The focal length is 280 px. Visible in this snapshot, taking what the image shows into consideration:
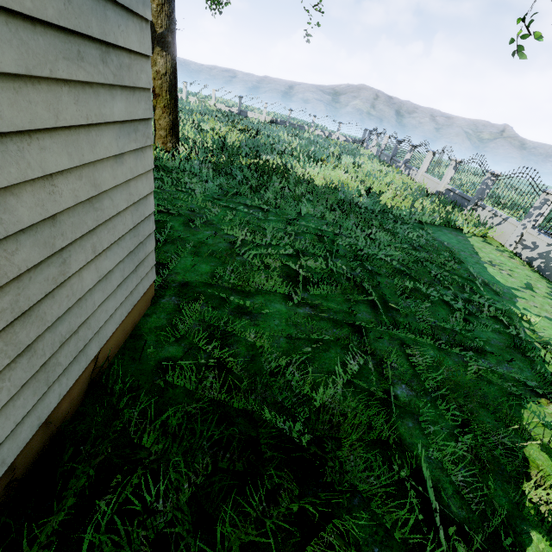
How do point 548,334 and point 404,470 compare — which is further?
point 548,334

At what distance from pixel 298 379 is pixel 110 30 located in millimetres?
3608

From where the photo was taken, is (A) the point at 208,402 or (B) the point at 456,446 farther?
(B) the point at 456,446

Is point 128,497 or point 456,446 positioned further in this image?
point 456,446

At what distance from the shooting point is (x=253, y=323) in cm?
411

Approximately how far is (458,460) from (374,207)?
9.74 meters

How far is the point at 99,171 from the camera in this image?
2166mm

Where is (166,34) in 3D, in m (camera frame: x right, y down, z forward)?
(-3.50, -7.67, 8.78)

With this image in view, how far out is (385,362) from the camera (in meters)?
4.02

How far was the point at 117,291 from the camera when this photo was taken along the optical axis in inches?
113

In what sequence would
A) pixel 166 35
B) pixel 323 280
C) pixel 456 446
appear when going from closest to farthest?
pixel 456 446, pixel 323 280, pixel 166 35

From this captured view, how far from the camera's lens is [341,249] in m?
7.07

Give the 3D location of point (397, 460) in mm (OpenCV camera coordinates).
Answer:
(1251, 1901, 2850)

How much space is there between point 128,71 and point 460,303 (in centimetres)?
654

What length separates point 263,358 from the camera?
3562 millimetres

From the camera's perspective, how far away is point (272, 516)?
2258mm

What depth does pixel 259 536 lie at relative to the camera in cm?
209

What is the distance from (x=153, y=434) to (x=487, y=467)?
343 centimetres

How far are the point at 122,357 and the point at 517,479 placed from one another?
14.7 ft

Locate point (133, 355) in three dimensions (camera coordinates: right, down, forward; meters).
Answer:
(-1.66, 0.93, 3.21)

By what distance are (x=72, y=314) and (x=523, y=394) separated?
5812 mm

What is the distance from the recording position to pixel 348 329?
175 inches

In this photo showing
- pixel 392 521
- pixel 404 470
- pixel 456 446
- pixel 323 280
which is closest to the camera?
pixel 392 521
